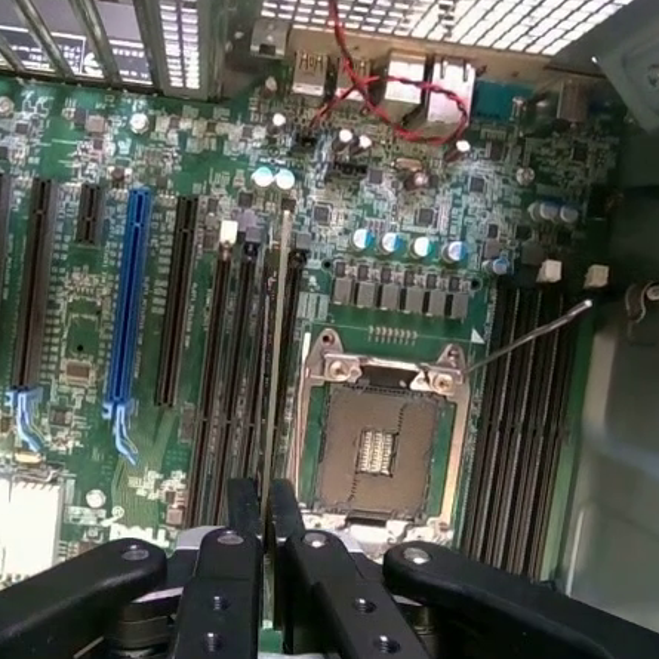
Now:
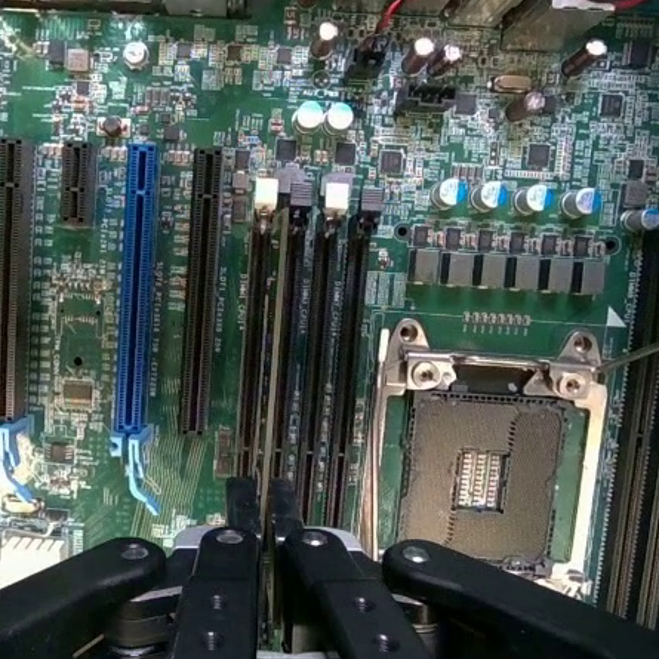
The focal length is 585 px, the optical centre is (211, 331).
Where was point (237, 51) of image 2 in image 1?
[214, 126]
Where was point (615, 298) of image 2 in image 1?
[477, 322]
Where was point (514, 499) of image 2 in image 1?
[401, 468]
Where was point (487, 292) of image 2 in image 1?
[387, 312]
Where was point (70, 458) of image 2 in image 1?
[68, 422]
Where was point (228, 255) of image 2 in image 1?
[199, 275]
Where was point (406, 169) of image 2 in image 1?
[331, 220]
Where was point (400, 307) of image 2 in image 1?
[323, 320]
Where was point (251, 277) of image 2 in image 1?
[214, 292]
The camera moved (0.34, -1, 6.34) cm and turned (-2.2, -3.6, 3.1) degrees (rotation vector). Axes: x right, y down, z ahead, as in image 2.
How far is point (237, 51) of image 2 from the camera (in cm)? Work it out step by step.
Match in image 1: (214, 126)
Lens distortion: small
With the camera's turn undone = (214, 126) rotated by (2.2, 3.6, -3.1) degrees = (239, 99)
Disparity in y = 99 - 51 = 48 px
Pixels from centre = 99 - 331 = -232 px
Depth = (focal length × move down - pixels from centre × move ahead) / disparity = (585 × (-1) - (-232) × 6.34) / 48 = (-585 - (-1470.88)) / 48 = 885.88 / 48 = 18.5 cm
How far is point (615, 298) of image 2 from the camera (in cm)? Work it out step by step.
Match in image 1: (477, 322)
Lens distortion: small
With the camera's turn undone = (477, 322) rotated by (2.2, 3.6, -3.1) degrees = (522, 283)
Disparity in x = 522 - 615 = -93 px
Pixels from centre = 522 - 211 = 311 px
Depth = (focal length × move right - pixels from centre × move ahead) / disparity = (585 × 0.34 - 311 × 6.34) / (-93) = (198.9 - 1971.74) / (-93) = -1772.84 / (-93) = 19.1 cm
